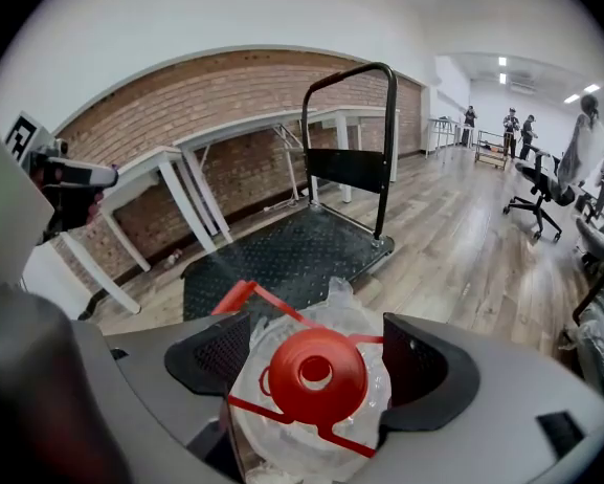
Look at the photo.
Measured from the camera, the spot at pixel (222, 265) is 71.5 cm away.
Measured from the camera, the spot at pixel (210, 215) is 126.6 cm away.
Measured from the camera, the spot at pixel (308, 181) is 85.9 cm away.
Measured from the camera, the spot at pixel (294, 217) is 92.5 cm away.
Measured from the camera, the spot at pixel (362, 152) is 46.8 cm away.
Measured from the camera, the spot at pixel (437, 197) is 113.1 cm away.
